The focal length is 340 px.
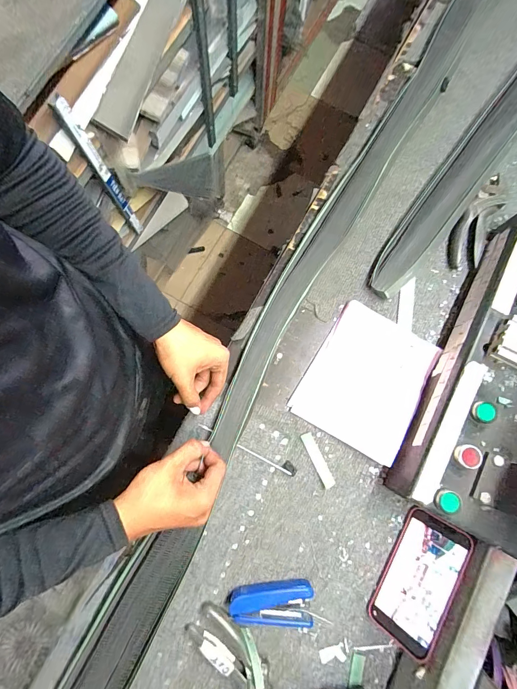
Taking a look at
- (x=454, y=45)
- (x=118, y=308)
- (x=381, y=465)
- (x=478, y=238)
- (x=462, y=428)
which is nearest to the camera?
(x=118, y=308)

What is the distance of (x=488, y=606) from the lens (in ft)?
1.308

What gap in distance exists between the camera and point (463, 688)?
1.257ft

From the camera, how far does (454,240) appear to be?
1.805 feet

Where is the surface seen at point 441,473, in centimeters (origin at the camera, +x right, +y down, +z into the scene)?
(22.9, 16.2, 42.8)

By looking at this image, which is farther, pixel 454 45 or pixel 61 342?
pixel 454 45

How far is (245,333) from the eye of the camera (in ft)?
1.753

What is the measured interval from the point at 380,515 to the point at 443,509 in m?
0.107

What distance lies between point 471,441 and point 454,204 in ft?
1.249

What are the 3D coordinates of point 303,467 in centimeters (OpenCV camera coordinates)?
(6.6, 18.2, 50.5)

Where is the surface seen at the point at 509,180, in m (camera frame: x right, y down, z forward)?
(0.421, -0.276, 0.572)

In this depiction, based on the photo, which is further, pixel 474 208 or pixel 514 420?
pixel 474 208

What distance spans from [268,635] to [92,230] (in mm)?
564

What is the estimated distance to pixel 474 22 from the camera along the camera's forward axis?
2.057 ft

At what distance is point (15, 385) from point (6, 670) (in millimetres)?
1734

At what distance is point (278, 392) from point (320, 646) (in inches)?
13.61

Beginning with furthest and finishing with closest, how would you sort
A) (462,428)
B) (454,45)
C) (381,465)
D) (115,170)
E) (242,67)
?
(242,67) → (115,170) → (454,45) → (381,465) → (462,428)

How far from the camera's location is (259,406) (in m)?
0.524

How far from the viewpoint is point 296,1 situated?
122.7 cm

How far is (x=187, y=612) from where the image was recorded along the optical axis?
470mm

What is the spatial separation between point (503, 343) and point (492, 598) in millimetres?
304

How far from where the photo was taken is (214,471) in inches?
16.61

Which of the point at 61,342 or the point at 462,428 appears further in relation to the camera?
the point at 462,428
